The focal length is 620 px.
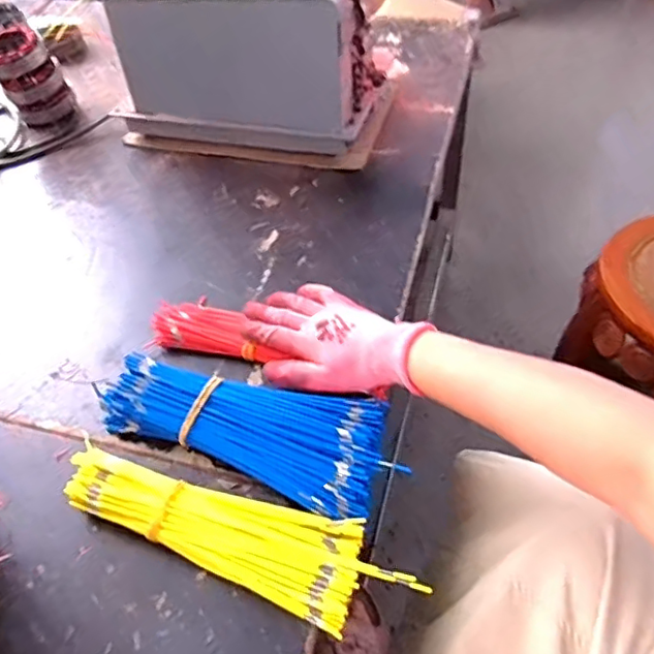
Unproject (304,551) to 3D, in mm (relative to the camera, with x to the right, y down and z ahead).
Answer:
(-16, 162, 446)

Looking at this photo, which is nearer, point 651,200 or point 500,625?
point 500,625

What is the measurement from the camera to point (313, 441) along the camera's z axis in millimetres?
494

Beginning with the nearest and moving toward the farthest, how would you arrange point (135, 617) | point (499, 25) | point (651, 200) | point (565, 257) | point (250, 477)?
point (135, 617) → point (250, 477) → point (565, 257) → point (651, 200) → point (499, 25)

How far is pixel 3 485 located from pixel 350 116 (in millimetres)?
556

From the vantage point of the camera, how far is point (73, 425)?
552 millimetres

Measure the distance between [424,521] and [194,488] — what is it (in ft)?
2.157

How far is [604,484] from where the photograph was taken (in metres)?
0.371

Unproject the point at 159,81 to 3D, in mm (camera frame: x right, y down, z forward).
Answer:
(-221, -324, 807)

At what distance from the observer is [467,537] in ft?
1.850

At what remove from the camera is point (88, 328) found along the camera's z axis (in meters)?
0.632

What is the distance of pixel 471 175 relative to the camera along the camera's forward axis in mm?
1431

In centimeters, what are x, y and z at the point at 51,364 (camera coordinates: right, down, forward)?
(-27.0, 3.6, 60.2)

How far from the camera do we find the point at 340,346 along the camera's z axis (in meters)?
0.518

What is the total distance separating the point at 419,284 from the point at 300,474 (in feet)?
2.585

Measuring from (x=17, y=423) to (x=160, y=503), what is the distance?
18.4cm

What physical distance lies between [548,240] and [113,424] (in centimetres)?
117.6

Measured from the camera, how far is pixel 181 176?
31.72 inches

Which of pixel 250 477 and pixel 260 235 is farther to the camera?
pixel 260 235

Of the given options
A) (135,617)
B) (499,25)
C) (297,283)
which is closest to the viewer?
(135,617)

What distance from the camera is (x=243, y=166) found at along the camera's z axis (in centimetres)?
81.0

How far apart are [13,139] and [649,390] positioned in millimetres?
986

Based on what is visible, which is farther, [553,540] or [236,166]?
[236,166]
